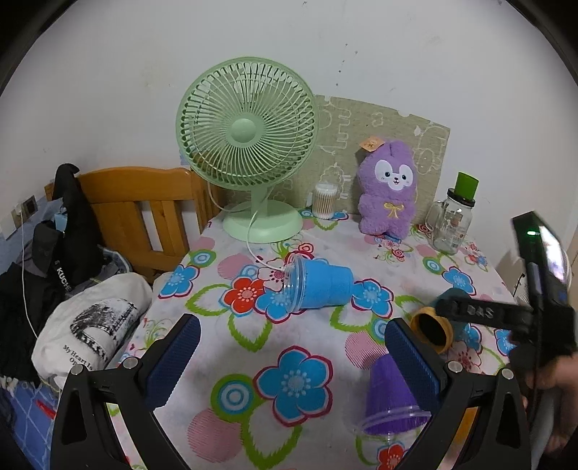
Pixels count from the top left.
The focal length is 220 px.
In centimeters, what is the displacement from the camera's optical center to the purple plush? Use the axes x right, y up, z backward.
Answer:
(20.6, 16.6, -41.7)
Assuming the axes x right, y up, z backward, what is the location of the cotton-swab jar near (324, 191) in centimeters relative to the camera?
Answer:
(7.5, 13.6, -48.5)
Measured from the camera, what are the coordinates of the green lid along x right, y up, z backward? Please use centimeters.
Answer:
(37.0, 14.1, -34.4)
